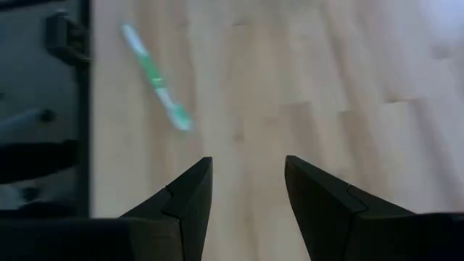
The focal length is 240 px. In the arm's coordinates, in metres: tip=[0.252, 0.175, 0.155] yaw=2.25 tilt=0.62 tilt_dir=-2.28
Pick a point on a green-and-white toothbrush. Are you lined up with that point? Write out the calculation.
Green-and-white toothbrush: pixel (156, 87)
Spot straight below the gripper: (258, 181)
Offset right in the picture ≈ -0.126 m
Offset up in the picture ≈ 0.117 m
Picture right, in the arm's axes = (cos(yaw), sin(yaw)) = (cos(2.25), sin(2.25)) = (-0.628, 0.778)
Picture up, in the arm's axes = (-sin(yaw), cos(yaw)) = (-0.778, -0.628)
Move = offset right × picture right + offset up × picture up = -0.126 × (-0.628, 0.778) + 0.117 × (-0.778, -0.628) = (-0.012, -0.172) m
Target = tip + move = (0.252, 0.175) + (-0.012, -0.172) = (0.240, 0.003) m
Distance to move = √((-0.012)² + (-0.172)²) = 0.172 m
Lined up (within 0.02 m)? 0.172 ≥ 0.02, so no
